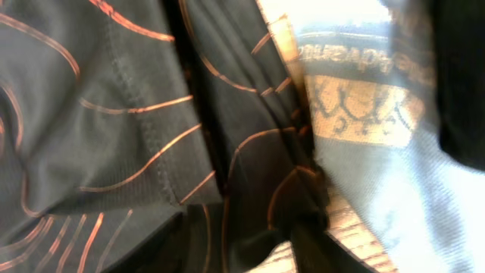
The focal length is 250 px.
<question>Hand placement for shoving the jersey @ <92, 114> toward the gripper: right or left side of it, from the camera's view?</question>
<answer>Left.</answer>
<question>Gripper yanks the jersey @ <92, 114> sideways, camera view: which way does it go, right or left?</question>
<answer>Right.</answer>
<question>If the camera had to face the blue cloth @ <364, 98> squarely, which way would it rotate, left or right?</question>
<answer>Right.</answer>
